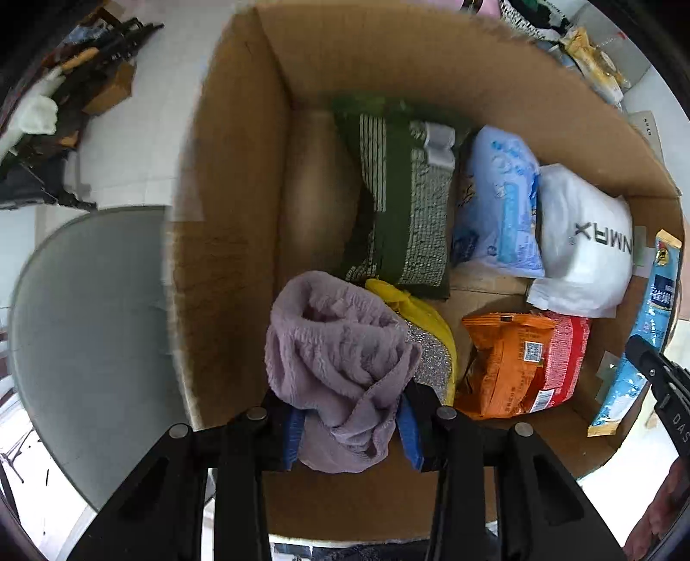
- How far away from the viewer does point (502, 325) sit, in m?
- 0.168 meters
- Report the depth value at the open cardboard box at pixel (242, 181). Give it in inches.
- 4.0 inches
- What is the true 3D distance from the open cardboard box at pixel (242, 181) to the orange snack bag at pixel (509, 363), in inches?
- 7.6 inches
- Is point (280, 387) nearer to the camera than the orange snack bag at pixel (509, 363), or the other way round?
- Point (280, 387)
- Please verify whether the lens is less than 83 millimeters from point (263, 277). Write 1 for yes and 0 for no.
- 0
